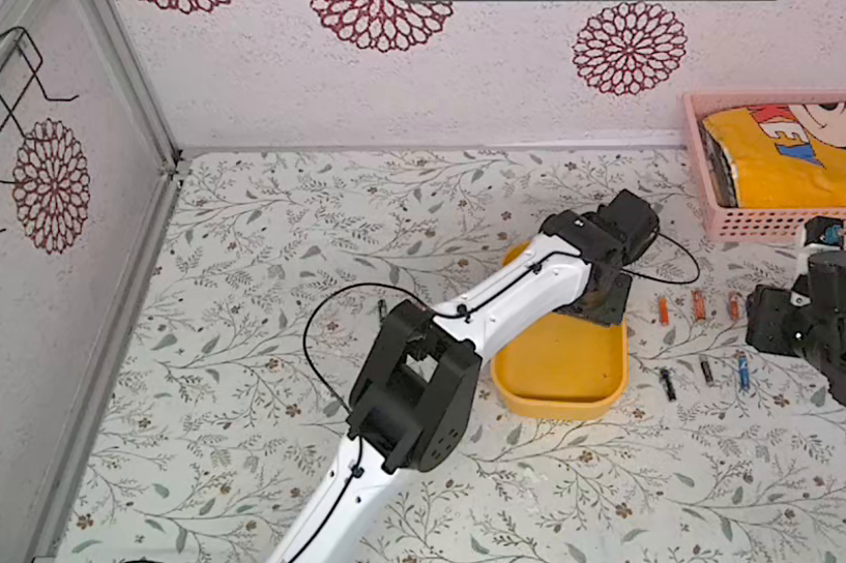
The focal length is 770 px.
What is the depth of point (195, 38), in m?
1.116
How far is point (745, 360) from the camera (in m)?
1.002
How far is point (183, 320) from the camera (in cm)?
104.5
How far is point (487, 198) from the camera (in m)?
1.183
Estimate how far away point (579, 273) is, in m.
0.752
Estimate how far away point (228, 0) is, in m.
1.071
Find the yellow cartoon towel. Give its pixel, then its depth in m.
(822, 154), 1.132 m
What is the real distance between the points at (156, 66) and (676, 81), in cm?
79.1
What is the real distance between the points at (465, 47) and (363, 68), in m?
0.157
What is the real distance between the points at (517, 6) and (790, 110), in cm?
45.4
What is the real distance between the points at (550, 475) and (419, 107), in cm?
61.0
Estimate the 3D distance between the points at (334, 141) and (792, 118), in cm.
72.4
